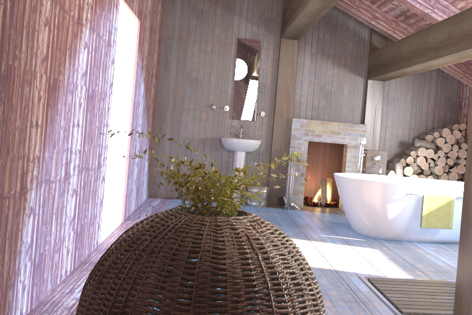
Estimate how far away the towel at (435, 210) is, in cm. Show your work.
Edges: (421, 212), (454, 212)
Physical span ≈ 34.5 cm
Apparent span = 454 − 421 = 33 px
Focal length ≈ 590 px
Distance from the camera = focal length × physical span / apparent span = 590 × 34.5 / 33 = 616.8 cm
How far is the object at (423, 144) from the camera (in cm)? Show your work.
Edges: (414, 142), (435, 146)
Physical span ≈ 32.6 cm
Apparent span = √((435 − 414)² + (146 − 142)²) = 21 px
Distance from the camera = focal length × physical span / apparent span = 590 × 32.6 / 21 = 915.9 cm
